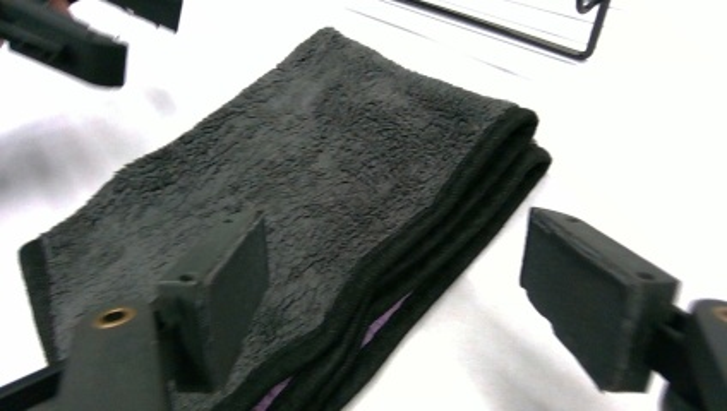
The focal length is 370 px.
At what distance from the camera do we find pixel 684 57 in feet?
0.593

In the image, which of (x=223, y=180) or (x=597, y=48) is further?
(x=597, y=48)

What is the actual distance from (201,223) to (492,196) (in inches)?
4.85

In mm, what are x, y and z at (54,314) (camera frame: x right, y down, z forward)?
(-129, 45, 154)

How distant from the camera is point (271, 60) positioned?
26.1 centimetres

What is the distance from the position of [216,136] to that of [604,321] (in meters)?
0.177

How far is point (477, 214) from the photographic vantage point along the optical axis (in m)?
0.146

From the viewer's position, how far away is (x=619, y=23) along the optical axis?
20.5 cm

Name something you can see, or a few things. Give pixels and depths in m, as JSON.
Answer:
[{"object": "towel", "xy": [343, 172], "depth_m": 0.160}]

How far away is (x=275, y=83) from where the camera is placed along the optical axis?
20.4cm

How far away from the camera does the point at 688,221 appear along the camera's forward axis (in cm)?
13.7

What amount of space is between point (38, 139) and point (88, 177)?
0.080 meters

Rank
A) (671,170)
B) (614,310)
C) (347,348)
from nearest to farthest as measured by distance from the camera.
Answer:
(614,310) → (347,348) → (671,170)

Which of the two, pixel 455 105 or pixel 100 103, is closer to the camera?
pixel 455 105

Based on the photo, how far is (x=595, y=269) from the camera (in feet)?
0.233

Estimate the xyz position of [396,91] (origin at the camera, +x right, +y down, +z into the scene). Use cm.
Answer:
(1.7, -5.6, 18.0)

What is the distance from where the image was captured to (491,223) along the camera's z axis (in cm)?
14.9

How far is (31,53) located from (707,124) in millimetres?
286
